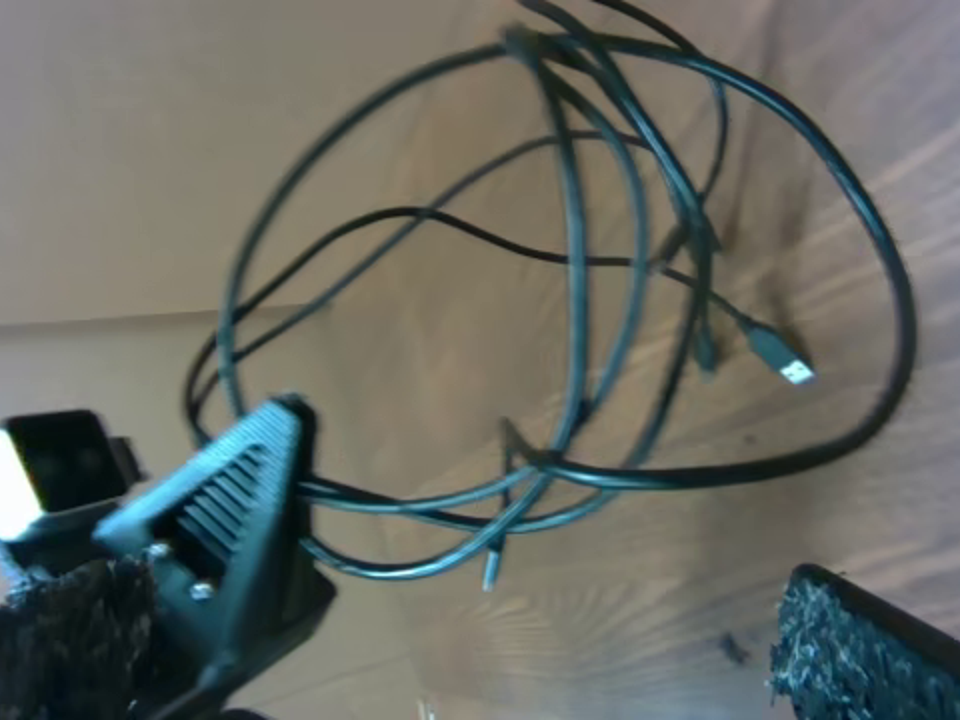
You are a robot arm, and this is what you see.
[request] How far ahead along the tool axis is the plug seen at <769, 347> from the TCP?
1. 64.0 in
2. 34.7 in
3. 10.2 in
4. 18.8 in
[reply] 3.
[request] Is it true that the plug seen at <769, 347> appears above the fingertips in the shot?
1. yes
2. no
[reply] 1.
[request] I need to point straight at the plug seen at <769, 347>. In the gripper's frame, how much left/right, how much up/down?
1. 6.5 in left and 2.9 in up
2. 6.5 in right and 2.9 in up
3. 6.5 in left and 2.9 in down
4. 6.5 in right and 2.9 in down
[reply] 4.
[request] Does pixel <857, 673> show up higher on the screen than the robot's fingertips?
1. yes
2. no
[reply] 2.
